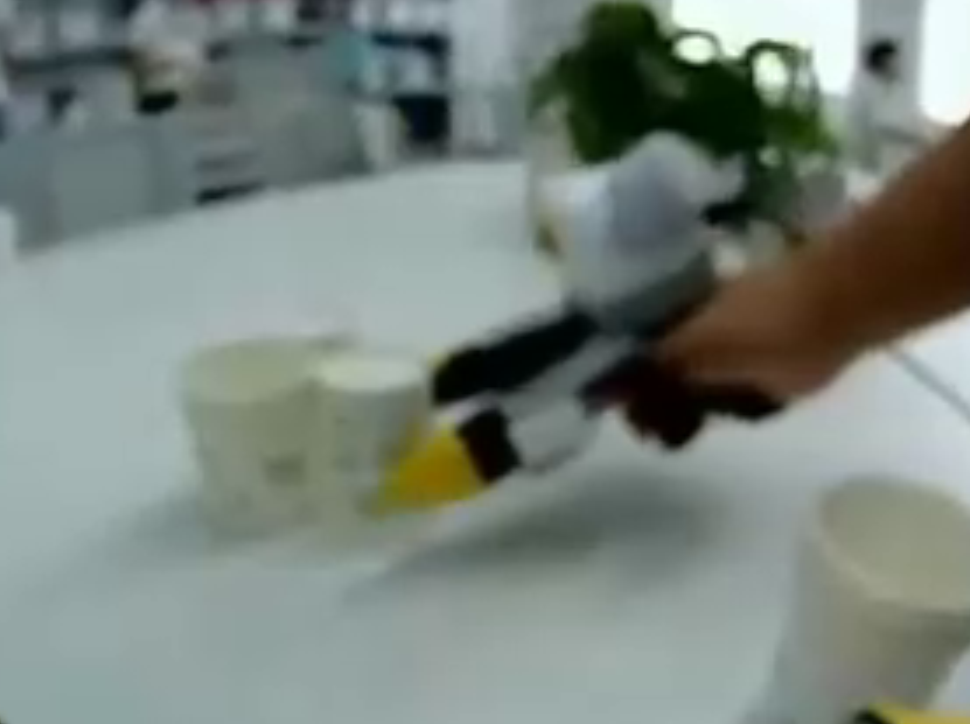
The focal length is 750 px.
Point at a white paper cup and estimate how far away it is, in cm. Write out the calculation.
Location: (246, 389)
Edges: (253, 341), (253, 529)
Size in pixels = 529 − 341 = 188 px
Physical size ≈ 9.7 cm
Distance from the camera = focal length × physical size / size in pixels = 750 × 9.7 / 188 = 38.7 cm
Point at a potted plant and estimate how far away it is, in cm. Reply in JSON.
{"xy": [635, 75], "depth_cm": 75.6}
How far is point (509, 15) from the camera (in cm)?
593.5
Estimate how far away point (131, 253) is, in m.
0.89
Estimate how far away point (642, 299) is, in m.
0.31
